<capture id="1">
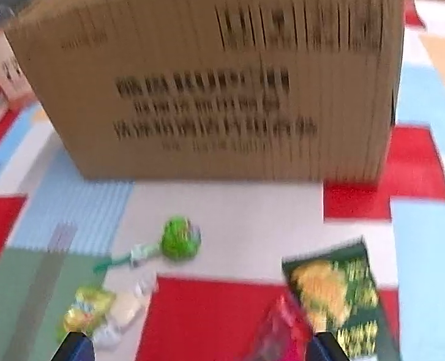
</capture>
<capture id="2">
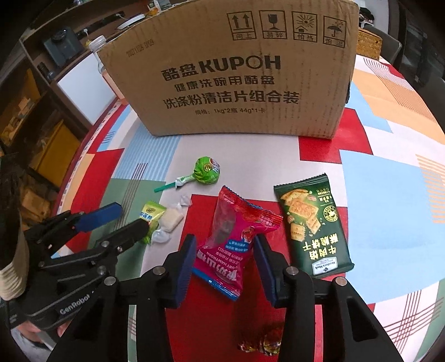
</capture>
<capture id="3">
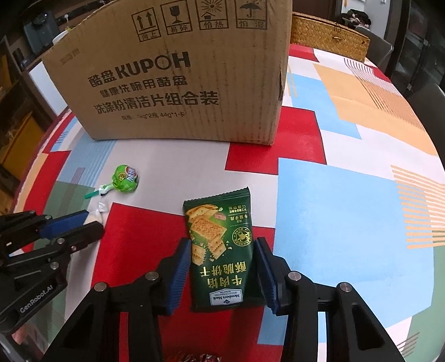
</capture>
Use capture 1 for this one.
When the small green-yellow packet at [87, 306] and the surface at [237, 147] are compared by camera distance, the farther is the surface at [237, 147].
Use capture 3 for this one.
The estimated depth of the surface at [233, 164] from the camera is 6.4 in.
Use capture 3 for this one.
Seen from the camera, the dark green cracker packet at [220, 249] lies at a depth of 4.5 in.
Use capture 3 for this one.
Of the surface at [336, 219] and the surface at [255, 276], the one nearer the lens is the surface at [255, 276].
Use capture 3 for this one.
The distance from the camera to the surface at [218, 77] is 4.3 in.
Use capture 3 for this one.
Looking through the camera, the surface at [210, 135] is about 6.6 in away.
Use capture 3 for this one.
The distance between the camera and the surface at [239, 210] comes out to 5.0 in.
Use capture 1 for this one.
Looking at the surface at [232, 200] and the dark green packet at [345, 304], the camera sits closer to the dark green packet at [345, 304].
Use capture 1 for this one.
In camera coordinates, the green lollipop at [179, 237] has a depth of 9.0 in.
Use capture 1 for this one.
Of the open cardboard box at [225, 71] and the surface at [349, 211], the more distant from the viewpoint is the surface at [349, 211].
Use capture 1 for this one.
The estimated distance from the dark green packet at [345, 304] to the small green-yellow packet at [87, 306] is 6.1 in.
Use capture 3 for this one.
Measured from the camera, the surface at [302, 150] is 6.5 in away.
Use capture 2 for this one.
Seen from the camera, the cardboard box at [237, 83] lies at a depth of 4.9 in.
